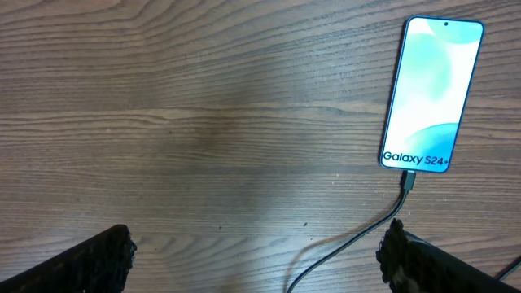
The maximum extent of the phone is roughly 16 cm.
The width of the phone is 7 cm.
The scene depth at the phone is 26 cm.
